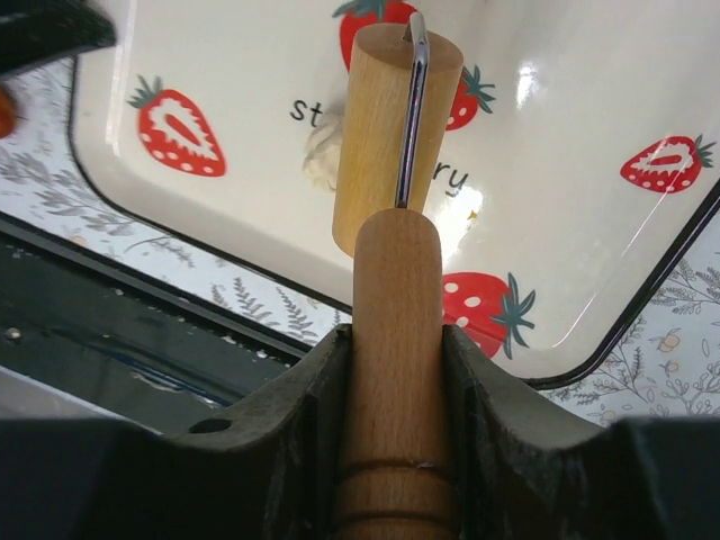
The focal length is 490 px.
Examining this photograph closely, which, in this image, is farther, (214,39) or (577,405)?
(577,405)

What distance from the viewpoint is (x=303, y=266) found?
32.7 cm

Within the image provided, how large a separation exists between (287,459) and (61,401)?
437mm

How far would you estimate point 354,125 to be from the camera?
182 mm

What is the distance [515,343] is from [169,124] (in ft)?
0.849

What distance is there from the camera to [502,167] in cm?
27.0

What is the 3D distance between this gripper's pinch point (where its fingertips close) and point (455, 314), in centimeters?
17.5

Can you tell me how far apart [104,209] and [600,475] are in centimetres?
36.4

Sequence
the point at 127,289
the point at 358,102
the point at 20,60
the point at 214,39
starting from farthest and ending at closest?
the point at 127,289 → the point at 214,39 → the point at 20,60 → the point at 358,102

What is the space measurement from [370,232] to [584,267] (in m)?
0.186

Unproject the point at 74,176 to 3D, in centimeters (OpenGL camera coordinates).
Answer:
(-18.8, 6.2, -33.7)

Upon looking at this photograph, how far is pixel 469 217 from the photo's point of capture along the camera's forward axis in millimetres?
287

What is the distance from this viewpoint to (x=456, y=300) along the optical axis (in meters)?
0.312

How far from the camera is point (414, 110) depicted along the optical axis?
0.528ft

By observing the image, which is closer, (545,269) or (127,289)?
(545,269)

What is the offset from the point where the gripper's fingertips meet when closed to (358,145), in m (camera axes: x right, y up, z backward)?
(-0.012, 0.067, -0.036)

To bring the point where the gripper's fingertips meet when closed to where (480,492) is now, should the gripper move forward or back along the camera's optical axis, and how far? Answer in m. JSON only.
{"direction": "back", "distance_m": 0.062}

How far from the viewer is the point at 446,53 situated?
17.0cm

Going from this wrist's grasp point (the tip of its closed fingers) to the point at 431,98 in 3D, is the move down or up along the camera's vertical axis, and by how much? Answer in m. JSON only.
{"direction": "up", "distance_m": 0.079}

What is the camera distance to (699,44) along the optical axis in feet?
0.736

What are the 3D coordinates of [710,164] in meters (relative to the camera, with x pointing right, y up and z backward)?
(0.187, 0.056, -0.244)

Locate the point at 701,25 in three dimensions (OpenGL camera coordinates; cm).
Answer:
(16.5, 11.8, -22.1)

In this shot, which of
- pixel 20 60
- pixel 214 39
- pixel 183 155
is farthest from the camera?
pixel 183 155

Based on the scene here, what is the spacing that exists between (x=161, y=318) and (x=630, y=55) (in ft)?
1.132

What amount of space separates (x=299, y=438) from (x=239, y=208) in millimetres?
254

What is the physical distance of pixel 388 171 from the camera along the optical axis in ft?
0.602

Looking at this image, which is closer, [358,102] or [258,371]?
[358,102]
